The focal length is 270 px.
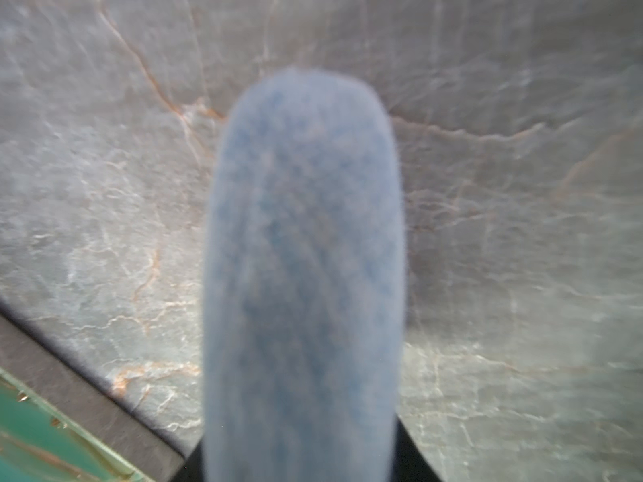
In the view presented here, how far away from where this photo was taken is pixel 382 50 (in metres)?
0.068

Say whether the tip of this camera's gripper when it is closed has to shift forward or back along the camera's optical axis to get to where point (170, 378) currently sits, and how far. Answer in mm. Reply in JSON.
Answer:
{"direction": "forward", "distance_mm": 32}

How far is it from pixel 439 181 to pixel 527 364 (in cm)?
7.1

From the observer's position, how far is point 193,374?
4.89 inches

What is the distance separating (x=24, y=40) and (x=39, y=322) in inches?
4.64

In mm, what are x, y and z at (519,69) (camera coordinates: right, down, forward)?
(47, -38, 67)

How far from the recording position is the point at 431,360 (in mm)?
105

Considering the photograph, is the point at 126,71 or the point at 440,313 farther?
the point at 440,313

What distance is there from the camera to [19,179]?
0.092 meters

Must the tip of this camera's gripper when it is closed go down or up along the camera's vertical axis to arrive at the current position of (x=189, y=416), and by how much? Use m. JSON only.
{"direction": "down", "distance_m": 0.037}

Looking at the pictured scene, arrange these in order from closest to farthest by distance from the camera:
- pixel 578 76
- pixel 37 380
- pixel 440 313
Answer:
pixel 578 76 < pixel 440 313 < pixel 37 380

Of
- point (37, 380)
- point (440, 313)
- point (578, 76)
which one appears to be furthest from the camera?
point (37, 380)

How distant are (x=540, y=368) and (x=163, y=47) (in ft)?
0.507

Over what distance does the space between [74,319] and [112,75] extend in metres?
0.107

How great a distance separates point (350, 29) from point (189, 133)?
2.08 inches

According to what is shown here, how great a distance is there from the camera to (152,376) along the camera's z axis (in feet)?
0.422

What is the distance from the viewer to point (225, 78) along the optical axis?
7.3 cm

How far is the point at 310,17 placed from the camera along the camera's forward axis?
66 mm

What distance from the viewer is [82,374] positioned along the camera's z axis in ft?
0.446

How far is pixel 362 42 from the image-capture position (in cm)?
6.7

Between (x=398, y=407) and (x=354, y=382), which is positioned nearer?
(x=354, y=382)

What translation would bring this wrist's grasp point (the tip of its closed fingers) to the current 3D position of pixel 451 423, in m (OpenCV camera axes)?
(0.060, 0.021, 0.021)

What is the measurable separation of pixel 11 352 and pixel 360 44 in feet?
0.634

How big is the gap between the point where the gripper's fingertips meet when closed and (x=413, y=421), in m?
0.056

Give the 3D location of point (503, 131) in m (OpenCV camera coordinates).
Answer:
(0.046, -0.026, 0.073)

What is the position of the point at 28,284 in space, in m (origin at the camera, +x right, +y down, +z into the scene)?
(-0.135, 0.019, 0.114)
